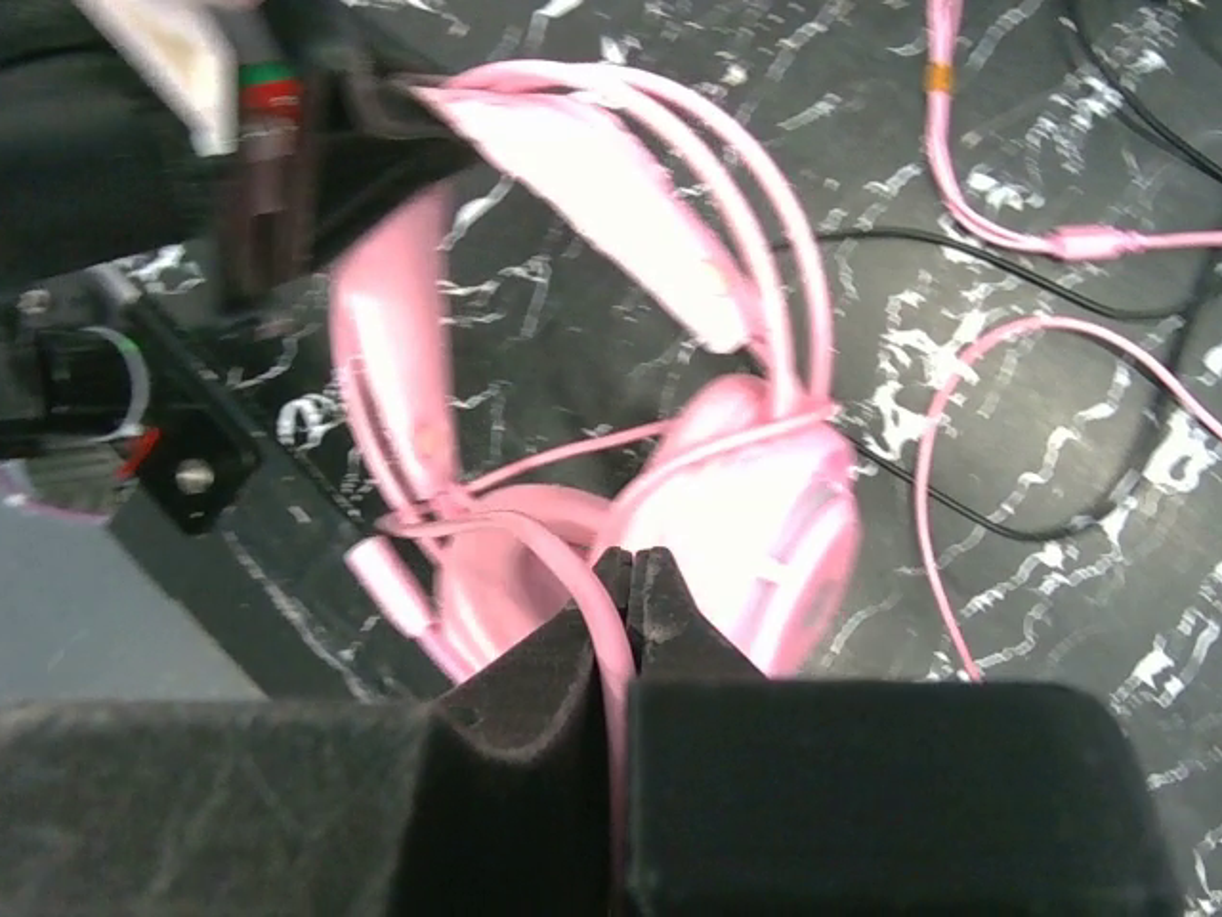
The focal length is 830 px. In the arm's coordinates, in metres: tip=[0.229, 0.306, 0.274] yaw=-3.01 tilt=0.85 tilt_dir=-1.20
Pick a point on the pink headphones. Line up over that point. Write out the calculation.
Pink headphones: at (737, 497)
Where the gripper would land: (713, 520)
Error right in the picture: about 0.006 m
Error up in the picture: about 0.006 m
Picture right, in the arm's axes = (cos(yaw), sin(yaw)) = (cos(-3.01), sin(-3.01)) = (-0.991, -0.131)
Picture up, in the arm's axes = (-sin(yaw), cos(yaw)) = (0.131, -0.991)
Move = error right * picture right + error up * picture up = 0.006 * (-0.991, -0.131) + 0.006 * (0.131, -0.991) = (-0.005, -0.007) m
Goal = tip + move = (0.229, 0.306) + (-0.005, -0.007) = (0.224, 0.299) m
Length of the move = sqrt((-0.005)^2 + (-0.007)^2) = 0.009 m
Already lined up (within 0.02 m)? 0.009 < 0.02, so yes
